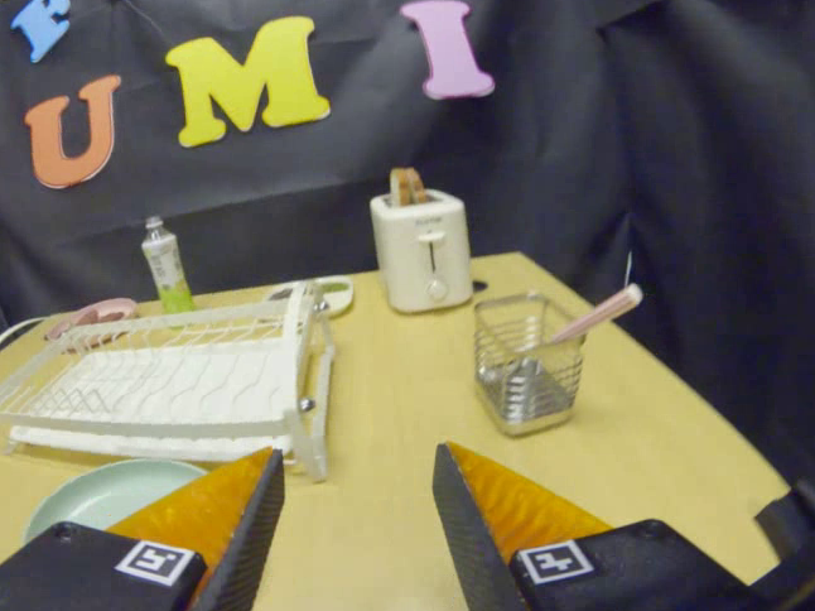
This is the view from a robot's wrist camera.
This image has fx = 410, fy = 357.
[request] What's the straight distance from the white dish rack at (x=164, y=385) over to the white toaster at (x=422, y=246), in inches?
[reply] The white dish rack at (x=164, y=385) and the white toaster at (x=422, y=246) sit about 15.7 in from each other.
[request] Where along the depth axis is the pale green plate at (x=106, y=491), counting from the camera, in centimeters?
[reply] The distance from the camera to the pale green plate at (x=106, y=491) is 25.5 cm.
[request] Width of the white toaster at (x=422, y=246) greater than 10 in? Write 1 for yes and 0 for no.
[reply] 0
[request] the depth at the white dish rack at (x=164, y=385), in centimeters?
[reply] From the viewpoint of this photo, the white dish rack at (x=164, y=385) is 44.6 cm away.
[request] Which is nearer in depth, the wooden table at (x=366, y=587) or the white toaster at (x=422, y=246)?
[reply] Weighing the wooden table at (x=366, y=587) against the white toaster at (x=422, y=246) for camera distance, the nearer is the wooden table.
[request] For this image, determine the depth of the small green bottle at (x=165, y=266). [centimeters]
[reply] The distance from the camera to the small green bottle at (x=165, y=266) is 63.4 cm.
